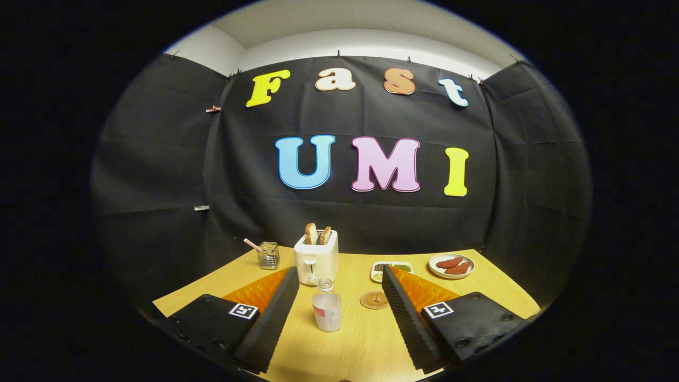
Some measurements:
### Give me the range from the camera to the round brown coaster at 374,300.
0.417 m.

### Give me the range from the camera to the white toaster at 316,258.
0.474 m.

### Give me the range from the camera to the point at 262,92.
0.841 m.

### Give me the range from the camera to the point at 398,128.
0.824 m.

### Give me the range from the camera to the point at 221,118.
0.855 m.

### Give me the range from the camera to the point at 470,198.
0.828 m.

